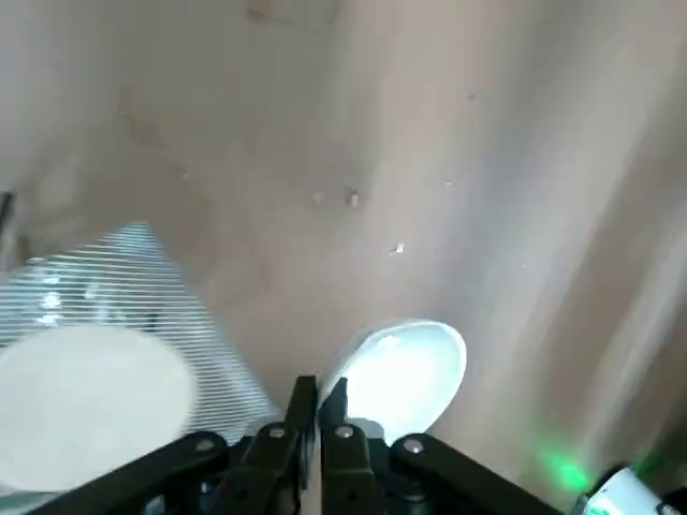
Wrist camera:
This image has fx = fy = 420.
Under 30 centimetres from the camera, the spot at x=131, y=354?
1: Yes
2: No
1: Yes
Under 6 centimetres from the camera, the crucible at x=403, y=365?
1: No
2: Yes
1: No
Under 7.4 centimetres from the camera, the spot at x=409, y=491?
1: Yes
2: No
2: No
Under 100 centimetres from the camera, the spot at x=647, y=117?
1: No
2: Yes
2: Yes
Under 70 centimetres from the camera, the spot at x=397, y=248?
1: Yes
2: No
1: Yes
